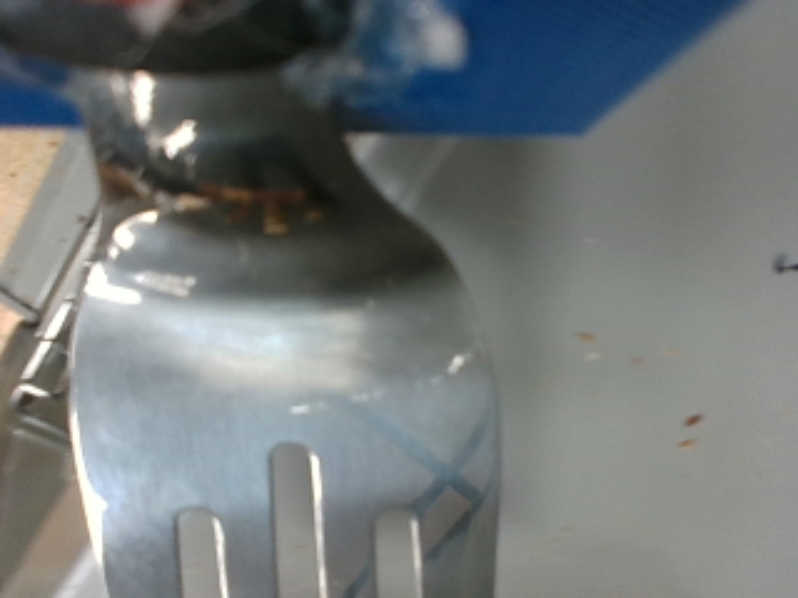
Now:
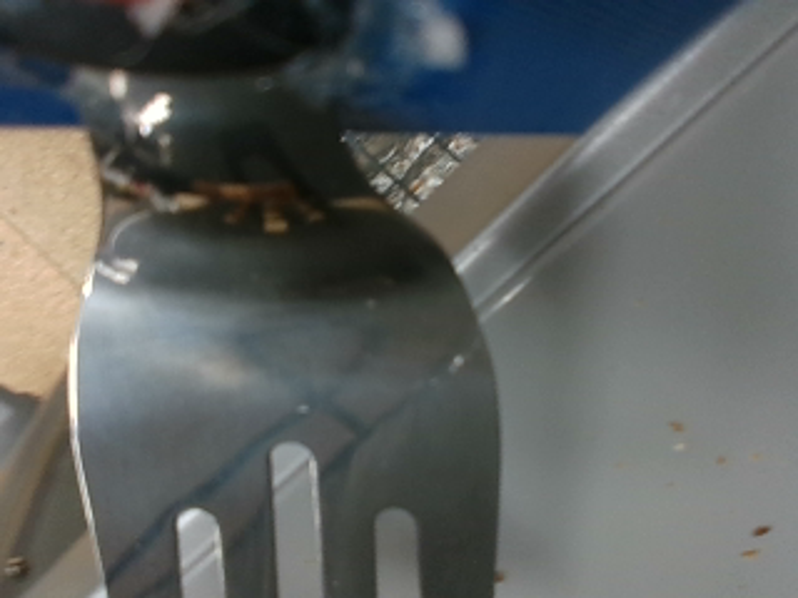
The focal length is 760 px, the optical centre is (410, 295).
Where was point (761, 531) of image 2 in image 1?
[693, 421]
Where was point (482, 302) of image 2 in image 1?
hidden
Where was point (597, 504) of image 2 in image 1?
[526, 426]
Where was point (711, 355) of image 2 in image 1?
[609, 259]
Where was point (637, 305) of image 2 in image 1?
[524, 223]
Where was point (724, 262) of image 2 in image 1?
[604, 162]
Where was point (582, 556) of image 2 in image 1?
[522, 478]
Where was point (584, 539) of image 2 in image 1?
[521, 461]
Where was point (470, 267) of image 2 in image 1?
hidden
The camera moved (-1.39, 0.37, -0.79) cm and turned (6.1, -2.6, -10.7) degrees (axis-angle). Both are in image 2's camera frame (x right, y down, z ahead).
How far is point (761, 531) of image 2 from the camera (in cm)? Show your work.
Same point in image 1: (693, 421)
Lens distortion: small
Corrected for the turn = (693, 421) rotated by (-6.1, 2.6, 10.7) degrees = (704, 565)
Disparity in x = 704 − 761 = -57 px
Pixels from centre = 704 − 410 = 294 px
Depth = (focal length × move right − pixels from centre × move ahead) / disparity = (760 × (-1.39) − 294 × (-0.79)) / (-57) = (-1056.4 − (-232.26)) / (-57) = -824.14 / (-57) = 14.5 cm
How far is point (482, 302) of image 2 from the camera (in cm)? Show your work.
Same point in image 1: hidden, so can't triangulate
Depth ≈ 12.9 cm
